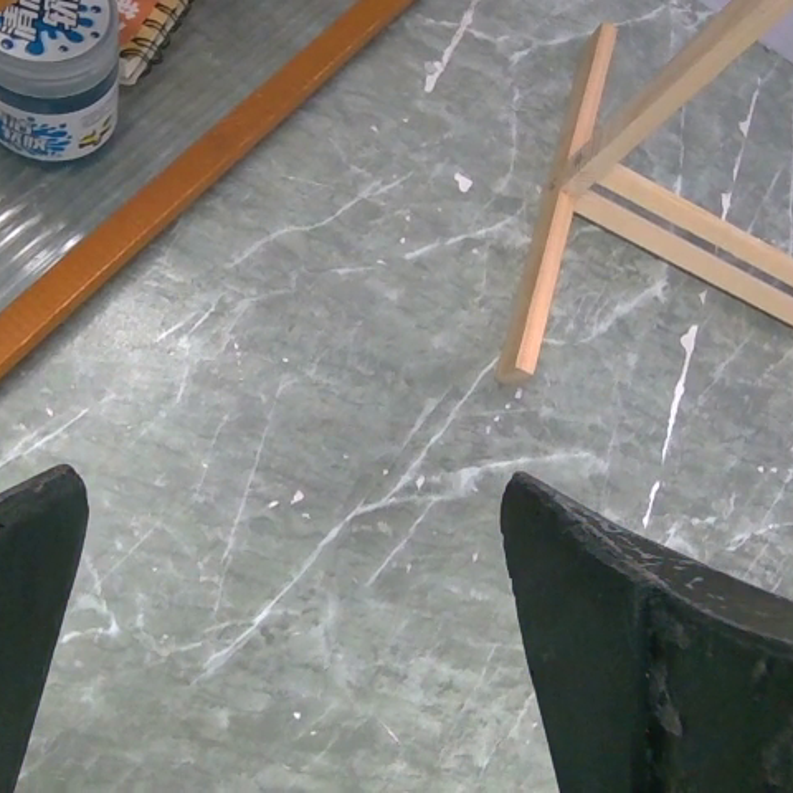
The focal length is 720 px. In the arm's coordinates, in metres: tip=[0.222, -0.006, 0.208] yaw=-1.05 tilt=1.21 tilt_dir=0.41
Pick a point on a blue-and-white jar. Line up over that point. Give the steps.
Blue-and-white jar: at (42, 50)
Spot straight below the gripper: (180, 560)
Gap right in the picture: about -0.080 m
Gap up in the picture: about 0.192 m
Picture right, in the arm's axes = (cos(yaw), sin(yaw)) = (cos(-1.05), sin(-1.05)) = (0.498, -0.867)
Picture up, in the arm's axes = (-sin(yaw), cos(yaw)) = (0.867, 0.498)
Move = gap right * picture right + gap up * picture up = -0.080 * (0.498, -0.867) + 0.192 * (0.867, 0.498) = (0.127, 0.165) m
Goal = tip + move = (0.222, -0.006) + (0.127, 0.165) = (0.349, 0.159) m
Length of the move = sqrt(0.127^2 + 0.165^2) = 0.208 m
Already lined up (within 0.02 m)? 0.208 >= 0.02, so no
